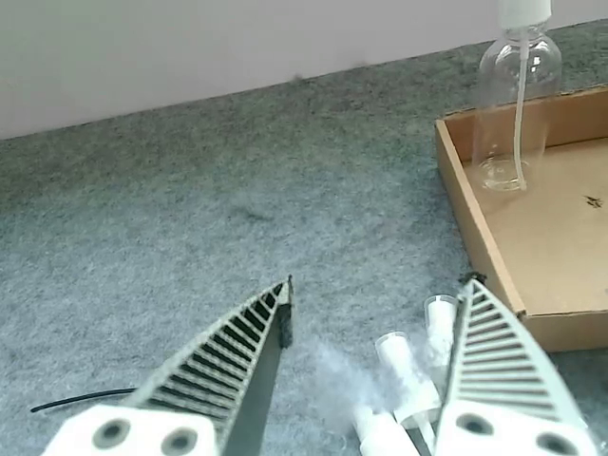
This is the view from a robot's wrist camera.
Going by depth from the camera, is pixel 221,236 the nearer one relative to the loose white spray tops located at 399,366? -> nope
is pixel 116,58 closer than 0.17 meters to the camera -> nope
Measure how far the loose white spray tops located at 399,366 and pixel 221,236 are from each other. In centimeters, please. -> 16.2 centimeters
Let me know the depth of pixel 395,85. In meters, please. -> 0.397 meters
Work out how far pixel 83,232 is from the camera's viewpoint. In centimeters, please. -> 35.0 centimeters
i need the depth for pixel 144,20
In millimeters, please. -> 397 millimeters
